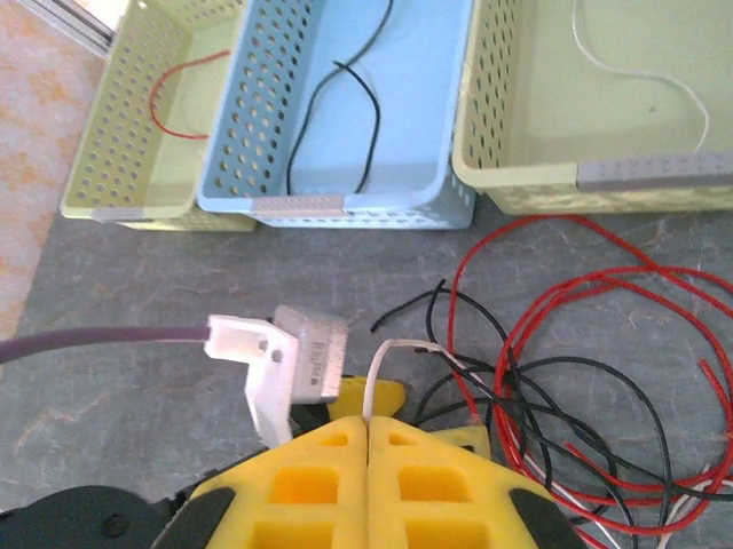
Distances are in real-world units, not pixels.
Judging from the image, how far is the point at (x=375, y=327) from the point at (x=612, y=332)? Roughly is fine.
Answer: approx. 16 cm
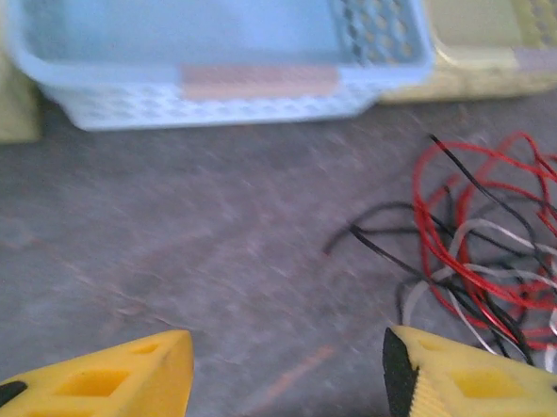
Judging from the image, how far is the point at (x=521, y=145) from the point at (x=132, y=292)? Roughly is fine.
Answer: approx. 35 cm
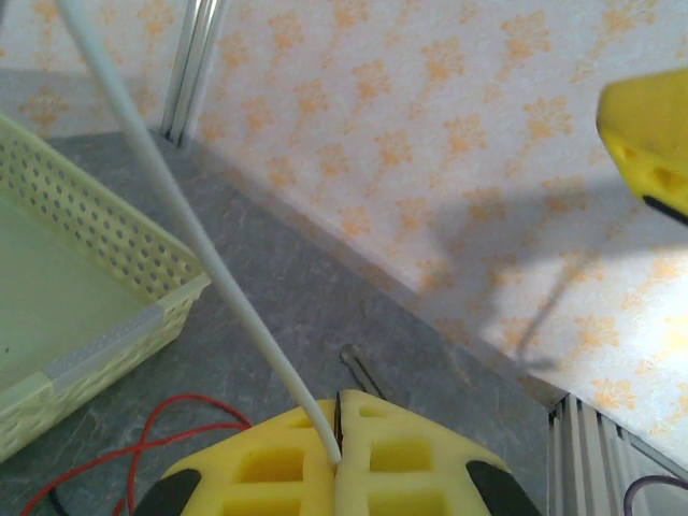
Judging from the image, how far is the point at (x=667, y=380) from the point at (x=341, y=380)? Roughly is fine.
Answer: approx. 43 cm
